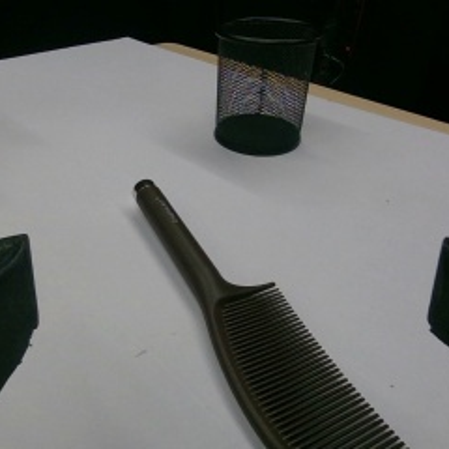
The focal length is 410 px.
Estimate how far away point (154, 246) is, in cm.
26.5
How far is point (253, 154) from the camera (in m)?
0.366
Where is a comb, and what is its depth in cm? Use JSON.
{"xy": [307, 410], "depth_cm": 16.9}
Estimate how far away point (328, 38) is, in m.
1.913
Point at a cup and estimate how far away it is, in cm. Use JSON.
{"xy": [266, 43], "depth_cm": 30.4}
